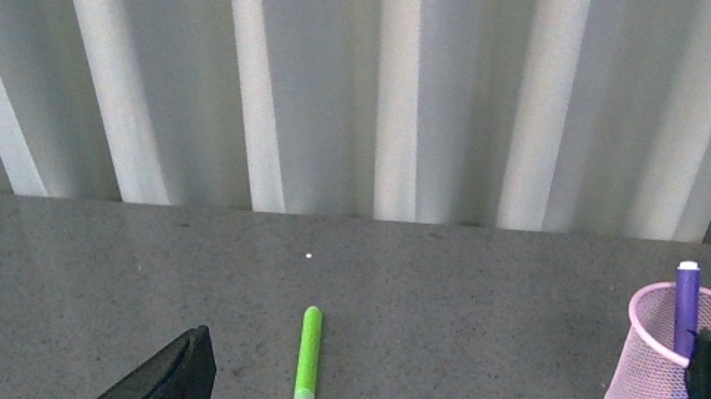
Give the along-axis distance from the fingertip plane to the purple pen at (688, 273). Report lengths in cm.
26.2 cm forward.
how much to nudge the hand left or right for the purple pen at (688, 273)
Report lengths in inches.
Roughly 7.9 in right.
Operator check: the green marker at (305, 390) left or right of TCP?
It's left for the green marker at (305, 390).
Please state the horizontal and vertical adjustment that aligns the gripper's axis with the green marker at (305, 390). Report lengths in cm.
Go 7.2 cm left and 25.2 cm down.
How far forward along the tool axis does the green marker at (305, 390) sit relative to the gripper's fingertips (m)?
Roughly 0.241 m ahead of the tips.
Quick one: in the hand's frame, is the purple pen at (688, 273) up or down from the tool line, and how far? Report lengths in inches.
It's 6.4 in down.
